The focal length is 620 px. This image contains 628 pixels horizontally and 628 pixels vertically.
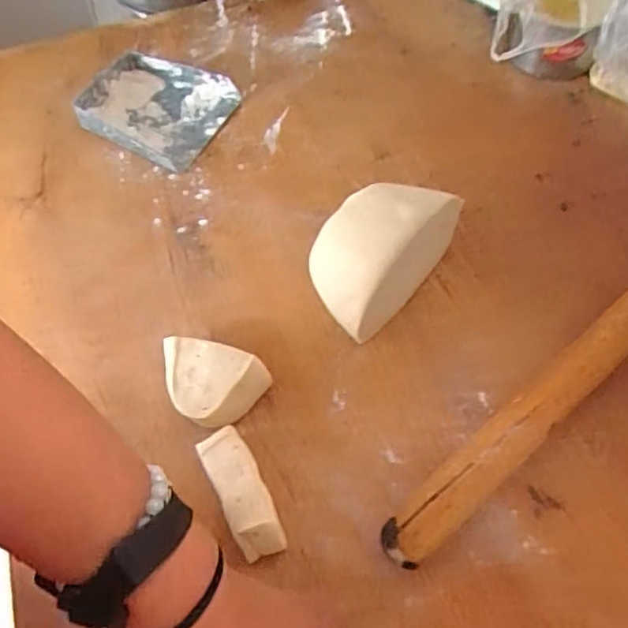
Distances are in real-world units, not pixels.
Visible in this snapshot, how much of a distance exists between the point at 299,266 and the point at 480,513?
0.272 m

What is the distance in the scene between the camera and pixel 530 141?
2.295 feet

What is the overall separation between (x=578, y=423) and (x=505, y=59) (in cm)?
46.8

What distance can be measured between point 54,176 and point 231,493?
0.455m

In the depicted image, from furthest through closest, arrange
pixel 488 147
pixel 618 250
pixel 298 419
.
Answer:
1. pixel 488 147
2. pixel 618 250
3. pixel 298 419

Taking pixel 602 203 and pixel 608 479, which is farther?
pixel 602 203

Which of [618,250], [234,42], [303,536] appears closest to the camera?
[303,536]

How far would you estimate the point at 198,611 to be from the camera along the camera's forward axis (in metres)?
0.326

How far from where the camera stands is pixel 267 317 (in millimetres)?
584

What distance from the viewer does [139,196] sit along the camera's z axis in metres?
0.680

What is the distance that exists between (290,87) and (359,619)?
1.968 ft

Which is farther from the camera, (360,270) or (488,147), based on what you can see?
(488,147)

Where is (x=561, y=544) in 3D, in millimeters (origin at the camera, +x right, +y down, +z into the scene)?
(186, 173, 468)

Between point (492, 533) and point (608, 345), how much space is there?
183 millimetres

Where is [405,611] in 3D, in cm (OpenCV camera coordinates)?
(6.5, 21.1, 44.2)

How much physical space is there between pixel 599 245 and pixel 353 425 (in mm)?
303

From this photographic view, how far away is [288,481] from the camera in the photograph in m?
0.503

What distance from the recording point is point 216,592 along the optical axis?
0.331 metres

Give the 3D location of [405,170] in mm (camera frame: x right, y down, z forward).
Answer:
(99, -157, 678)

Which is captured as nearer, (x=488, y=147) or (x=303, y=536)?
(x=303, y=536)

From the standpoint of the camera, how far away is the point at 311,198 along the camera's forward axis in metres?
0.651

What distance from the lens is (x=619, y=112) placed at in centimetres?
71.5

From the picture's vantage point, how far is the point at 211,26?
833 mm
